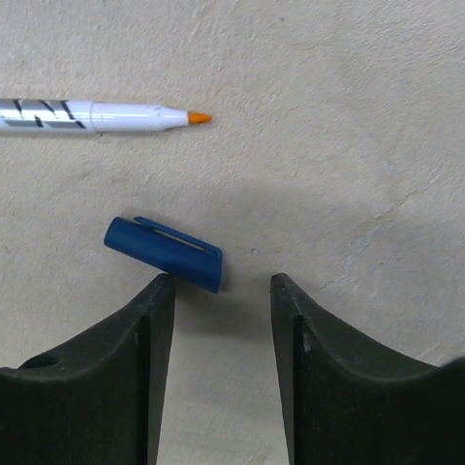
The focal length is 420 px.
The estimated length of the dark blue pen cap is 4.1 centimetres.
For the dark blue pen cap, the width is 1.4 centimetres.
